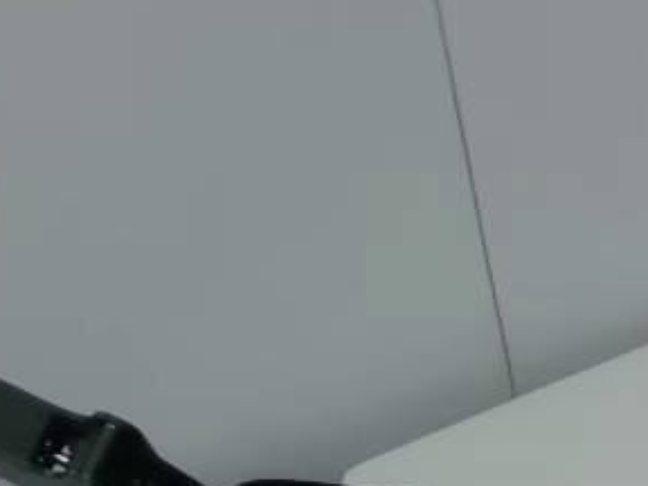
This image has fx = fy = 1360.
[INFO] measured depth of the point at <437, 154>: 95.2 centimeters
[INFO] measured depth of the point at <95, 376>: 86.3 centimeters
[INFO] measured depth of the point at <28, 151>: 83.1 centimeters
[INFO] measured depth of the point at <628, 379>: 93.8 centimeters
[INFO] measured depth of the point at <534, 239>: 99.2 centimeters
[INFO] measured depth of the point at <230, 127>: 88.6 centimeters
